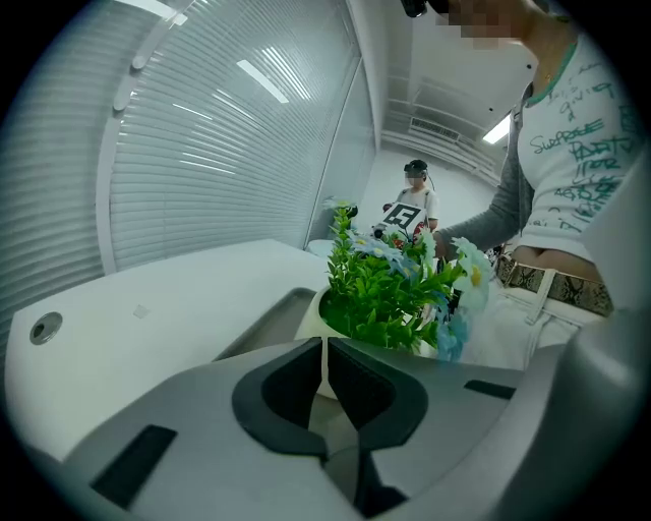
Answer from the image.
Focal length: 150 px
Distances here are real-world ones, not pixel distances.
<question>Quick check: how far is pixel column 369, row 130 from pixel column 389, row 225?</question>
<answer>Approximately 232 cm.</answer>
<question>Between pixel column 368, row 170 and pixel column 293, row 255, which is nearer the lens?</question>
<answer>Pixel column 293, row 255.</answer>
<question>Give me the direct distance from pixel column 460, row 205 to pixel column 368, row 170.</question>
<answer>Approximately 209 cm.</answer>
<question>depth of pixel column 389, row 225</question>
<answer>Approximately 26 cm.</answer>
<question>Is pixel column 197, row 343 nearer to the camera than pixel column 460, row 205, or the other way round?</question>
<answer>Pixel column 197, row 343.</answer>
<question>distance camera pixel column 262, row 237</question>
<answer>Approximately 75 cm.</answer>
